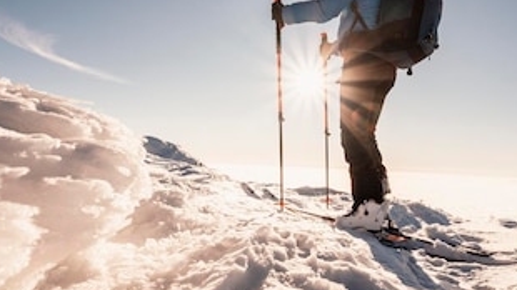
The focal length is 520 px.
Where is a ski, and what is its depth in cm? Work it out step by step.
Pixel: (431, 247)
Edge pixels: (369, 232), (492, 260)
Apparent size = √((492 − 369)² + (260 − 232)²) = 126 px
Actual size ≈ 72.8 cm
Distance = focal length × actual size ÷ apparent size = 520 × 72.8 ÷ 126 = 300.4 cm
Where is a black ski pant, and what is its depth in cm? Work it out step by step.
Pixel: (364, 124)
Edge pixels: (364, 54), (364, 200)
Apparent size = 200 − 54 = 146 px
Actual size ≈ 85.0 cm
Distance = focal length × actual size ÷ apparent size = 520 × 85.0 ÷ 146 = 302.7 cm
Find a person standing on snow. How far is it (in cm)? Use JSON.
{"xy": [356, 62], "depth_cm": 303.3}
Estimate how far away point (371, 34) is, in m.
2.929
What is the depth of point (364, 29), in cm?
292.2
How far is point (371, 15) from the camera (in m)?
2.863
